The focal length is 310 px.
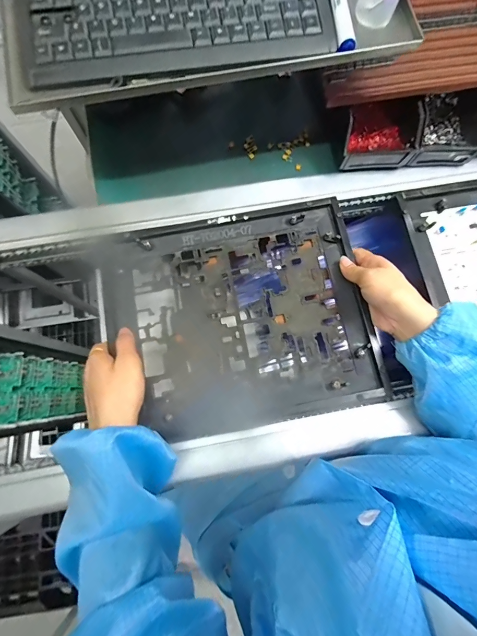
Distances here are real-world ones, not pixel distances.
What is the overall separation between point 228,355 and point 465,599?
0.28 meters

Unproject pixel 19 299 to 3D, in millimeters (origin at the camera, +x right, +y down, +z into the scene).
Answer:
(-735, -62, 1031)

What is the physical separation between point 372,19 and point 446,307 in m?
0.31

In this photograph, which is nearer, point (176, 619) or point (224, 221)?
point (176, 619)

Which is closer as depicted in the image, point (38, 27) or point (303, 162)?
point (38, 27)

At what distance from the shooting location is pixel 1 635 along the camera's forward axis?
107.9 cm

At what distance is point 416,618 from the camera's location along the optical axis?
0.16 m

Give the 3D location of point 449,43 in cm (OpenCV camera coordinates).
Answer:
(26.6, -34.6, 38.7)

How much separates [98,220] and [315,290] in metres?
0.33

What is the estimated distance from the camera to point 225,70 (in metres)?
0.30

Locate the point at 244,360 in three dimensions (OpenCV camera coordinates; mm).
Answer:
(8, 53, 389)

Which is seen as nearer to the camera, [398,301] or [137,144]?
[398,301]

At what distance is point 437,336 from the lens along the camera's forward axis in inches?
12.43

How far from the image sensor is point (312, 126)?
0.49 m

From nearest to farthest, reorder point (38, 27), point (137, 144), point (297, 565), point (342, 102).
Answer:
point (297, 565), point (38, 27), point (342, 102), point (137, 144)

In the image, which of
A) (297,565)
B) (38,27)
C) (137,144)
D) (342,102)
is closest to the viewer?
(297,565)

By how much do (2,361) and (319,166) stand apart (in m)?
0.63

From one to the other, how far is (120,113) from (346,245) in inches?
14.33

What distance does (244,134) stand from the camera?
53.5 cm

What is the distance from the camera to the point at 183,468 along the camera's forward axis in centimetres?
36.3

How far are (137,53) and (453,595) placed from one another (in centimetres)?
47.3

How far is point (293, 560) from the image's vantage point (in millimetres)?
251

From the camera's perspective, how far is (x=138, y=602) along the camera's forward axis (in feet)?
0.83
